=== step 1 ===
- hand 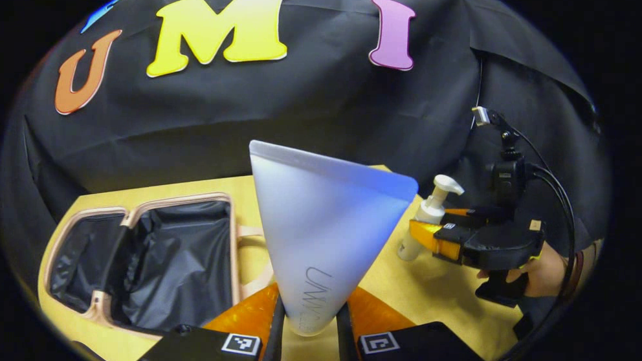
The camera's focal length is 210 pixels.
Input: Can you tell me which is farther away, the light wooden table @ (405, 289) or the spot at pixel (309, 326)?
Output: The light wooden table @ (405, 289)
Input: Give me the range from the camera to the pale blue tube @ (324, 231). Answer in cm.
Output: 6 cm
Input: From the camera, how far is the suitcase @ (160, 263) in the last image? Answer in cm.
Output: 26 cm
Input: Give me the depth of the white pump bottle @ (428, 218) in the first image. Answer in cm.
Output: 26 cm
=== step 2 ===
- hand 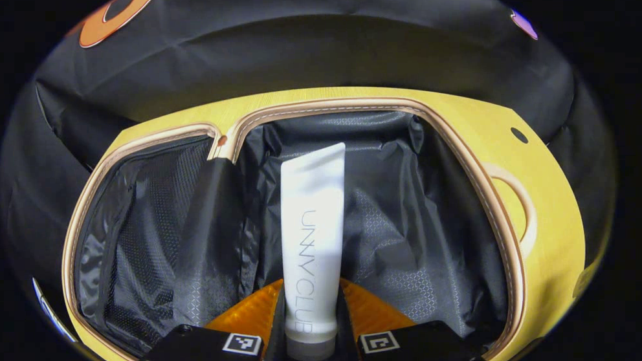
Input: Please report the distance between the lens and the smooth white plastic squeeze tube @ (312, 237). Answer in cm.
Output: 10 cm
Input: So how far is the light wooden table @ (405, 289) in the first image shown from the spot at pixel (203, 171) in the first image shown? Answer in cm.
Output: 57 cm
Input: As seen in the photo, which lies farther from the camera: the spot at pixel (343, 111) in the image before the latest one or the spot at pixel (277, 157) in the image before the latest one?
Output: The spot at pixel (343, 111) in the image before the latest one
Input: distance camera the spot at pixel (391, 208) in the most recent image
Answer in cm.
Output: 20 cm
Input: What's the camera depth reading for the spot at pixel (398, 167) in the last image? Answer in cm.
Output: 22 cm
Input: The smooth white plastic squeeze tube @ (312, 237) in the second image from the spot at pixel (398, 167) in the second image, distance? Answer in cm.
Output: 16 cm
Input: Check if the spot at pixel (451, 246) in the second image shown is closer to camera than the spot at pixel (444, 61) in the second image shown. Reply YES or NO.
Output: YES
